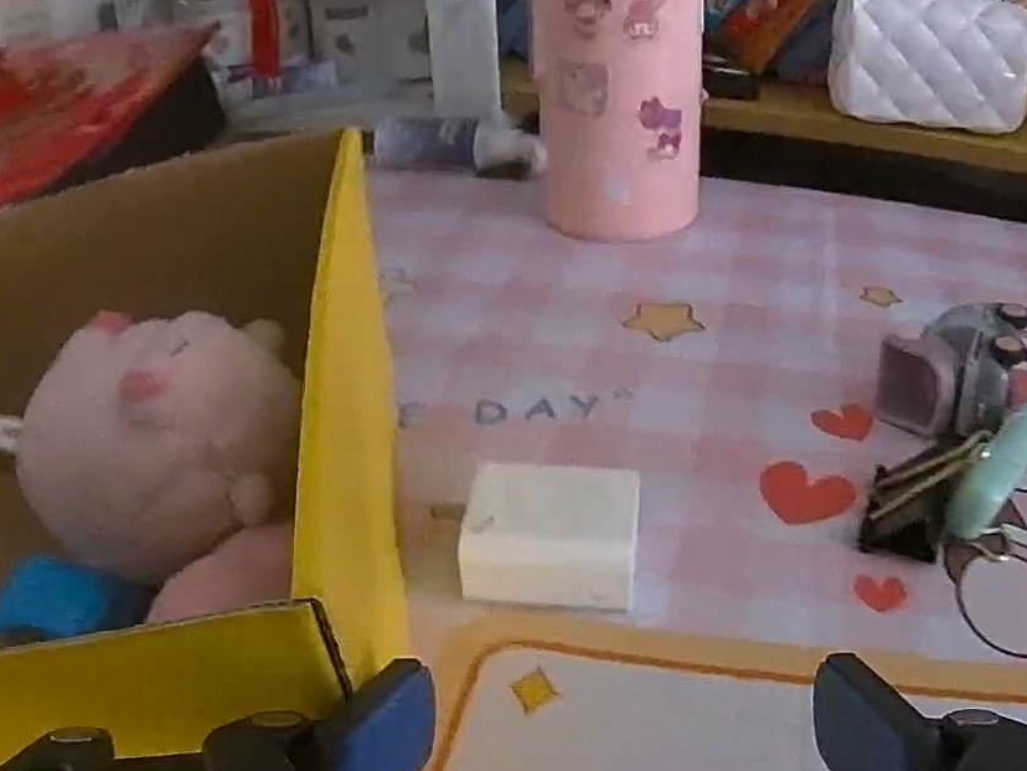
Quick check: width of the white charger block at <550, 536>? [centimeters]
~5.2 cm

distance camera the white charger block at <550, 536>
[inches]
~10.5 in

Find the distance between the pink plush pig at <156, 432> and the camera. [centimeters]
~21.2 cm

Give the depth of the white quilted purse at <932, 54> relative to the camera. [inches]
~19.7 in

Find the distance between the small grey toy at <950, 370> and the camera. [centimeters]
~32.8 cm

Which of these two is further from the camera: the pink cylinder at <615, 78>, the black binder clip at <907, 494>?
the pink cylinder

